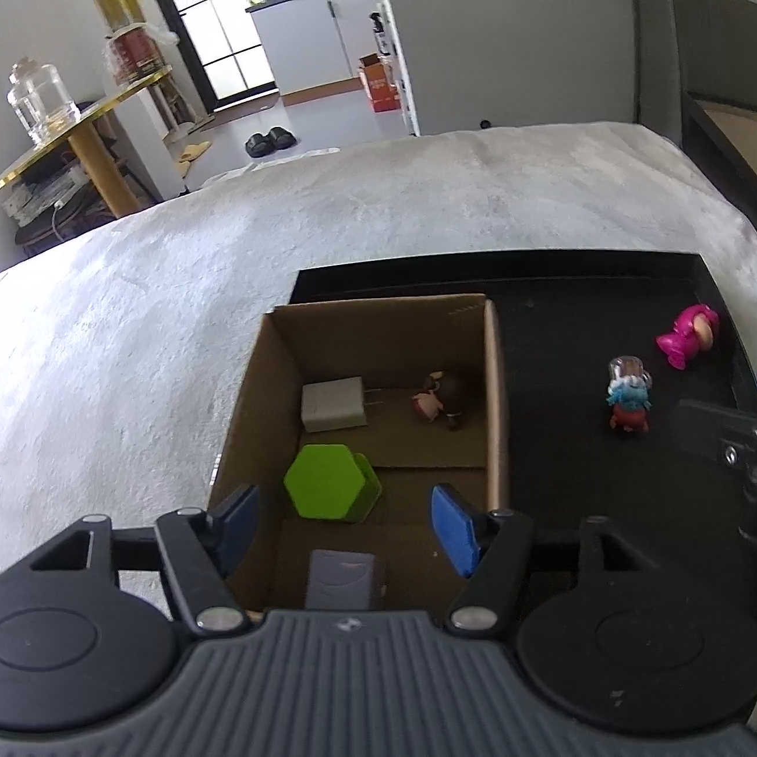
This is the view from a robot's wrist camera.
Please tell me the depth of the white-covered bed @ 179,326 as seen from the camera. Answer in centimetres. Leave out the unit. 45.3
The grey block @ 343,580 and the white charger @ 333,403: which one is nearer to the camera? grey block
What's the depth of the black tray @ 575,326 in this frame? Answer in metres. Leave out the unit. 0.316
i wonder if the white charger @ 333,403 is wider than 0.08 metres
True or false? false
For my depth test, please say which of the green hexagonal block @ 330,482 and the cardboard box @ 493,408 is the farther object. green hexagonal block
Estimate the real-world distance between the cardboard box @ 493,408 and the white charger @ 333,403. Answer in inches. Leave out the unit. 5.0
